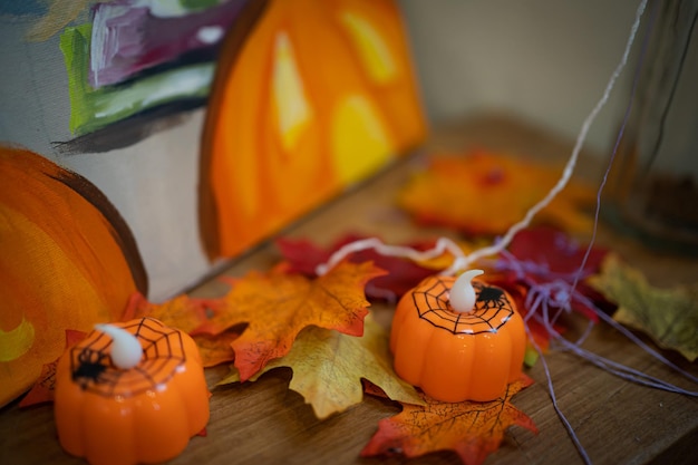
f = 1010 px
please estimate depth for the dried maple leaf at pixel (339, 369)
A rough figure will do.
Maybe 354 millimetres.
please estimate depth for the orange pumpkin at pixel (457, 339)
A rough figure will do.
Maybe 343 millimetres.
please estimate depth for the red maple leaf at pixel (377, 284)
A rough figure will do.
Maybe 402 millimetres.
